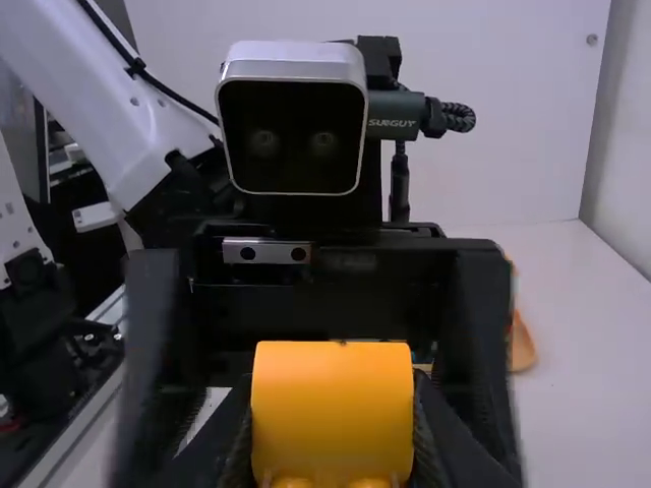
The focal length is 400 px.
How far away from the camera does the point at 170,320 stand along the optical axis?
0.393 ft

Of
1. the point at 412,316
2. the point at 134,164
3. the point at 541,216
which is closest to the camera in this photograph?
the point at 412,316

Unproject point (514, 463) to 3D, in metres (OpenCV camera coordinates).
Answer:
(0.045, 0.051, 0.094)

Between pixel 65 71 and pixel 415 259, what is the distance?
212 mm

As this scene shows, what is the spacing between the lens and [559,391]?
1.320 ft

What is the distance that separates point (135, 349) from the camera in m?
0.11

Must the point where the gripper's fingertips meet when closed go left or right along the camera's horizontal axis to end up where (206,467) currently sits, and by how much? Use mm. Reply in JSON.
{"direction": "left", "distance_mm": 18}

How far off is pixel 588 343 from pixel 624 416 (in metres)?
0.10

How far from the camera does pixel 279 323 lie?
158 millimetres

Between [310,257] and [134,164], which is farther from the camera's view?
[134,164]

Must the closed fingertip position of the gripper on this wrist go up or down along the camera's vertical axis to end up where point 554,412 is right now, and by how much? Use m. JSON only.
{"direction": "down", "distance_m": 0.123}

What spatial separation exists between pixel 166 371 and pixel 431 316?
9.7cm

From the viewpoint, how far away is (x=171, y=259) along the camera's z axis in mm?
132

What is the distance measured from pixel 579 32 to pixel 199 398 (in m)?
0.78

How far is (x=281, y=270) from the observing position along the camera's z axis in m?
0.16

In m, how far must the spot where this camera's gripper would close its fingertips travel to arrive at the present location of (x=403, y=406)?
0.02

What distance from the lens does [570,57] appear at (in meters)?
0.65

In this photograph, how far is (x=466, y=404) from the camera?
0.11 meters

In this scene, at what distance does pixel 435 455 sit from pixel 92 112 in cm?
24.0

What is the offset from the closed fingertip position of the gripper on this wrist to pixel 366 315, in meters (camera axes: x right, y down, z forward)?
(0.015, -0.009, 0.061)

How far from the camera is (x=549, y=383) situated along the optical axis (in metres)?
0.41

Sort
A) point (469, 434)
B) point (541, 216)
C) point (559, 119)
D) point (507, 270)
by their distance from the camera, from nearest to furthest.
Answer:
point (469, 434)
point (507, 270)
point (559, 119)
point (541, 216)

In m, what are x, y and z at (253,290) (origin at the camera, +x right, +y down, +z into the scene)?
(-0.028, 0.016, 0.152)

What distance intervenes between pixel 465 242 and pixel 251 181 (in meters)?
0.08

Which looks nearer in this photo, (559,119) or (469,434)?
(469,434)

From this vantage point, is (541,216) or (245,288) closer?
(245,288)

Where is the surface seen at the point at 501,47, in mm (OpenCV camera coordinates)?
(291, -335, 658)
